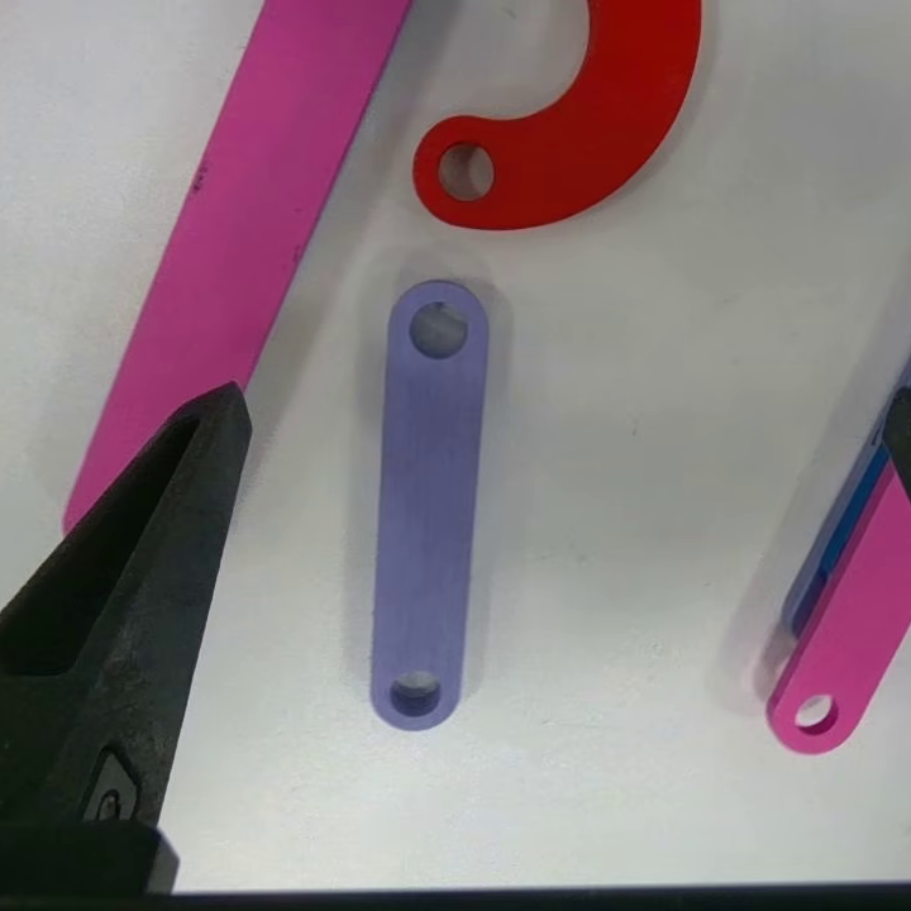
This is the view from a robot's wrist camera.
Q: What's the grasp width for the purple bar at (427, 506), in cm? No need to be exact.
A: 2 cm
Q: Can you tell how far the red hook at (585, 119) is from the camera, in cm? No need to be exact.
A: 14 cm
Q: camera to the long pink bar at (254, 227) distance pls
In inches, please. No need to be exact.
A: 5 in
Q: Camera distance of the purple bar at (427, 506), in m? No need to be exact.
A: 0.15 m
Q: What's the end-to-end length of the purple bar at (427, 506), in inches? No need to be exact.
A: 3 in
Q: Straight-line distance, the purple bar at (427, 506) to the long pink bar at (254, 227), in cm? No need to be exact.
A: 6 cm
